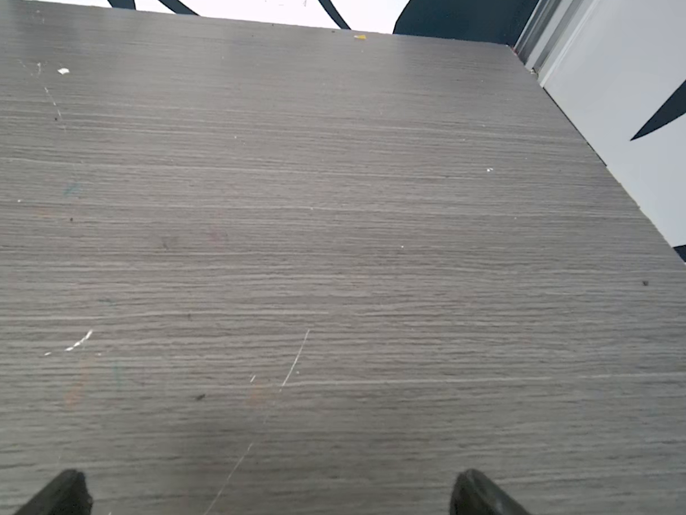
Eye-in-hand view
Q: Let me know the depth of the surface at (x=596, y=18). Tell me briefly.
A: Its depth is about 417 mm.
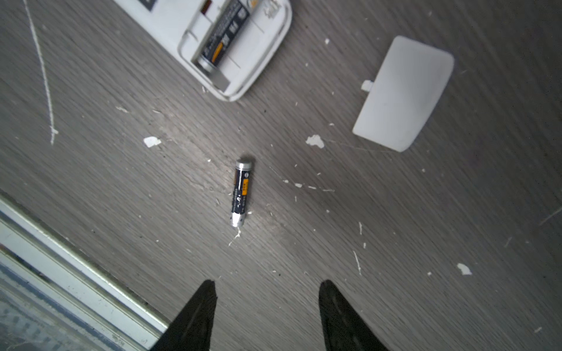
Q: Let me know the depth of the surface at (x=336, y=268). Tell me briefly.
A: Its depth is about 145 mm.
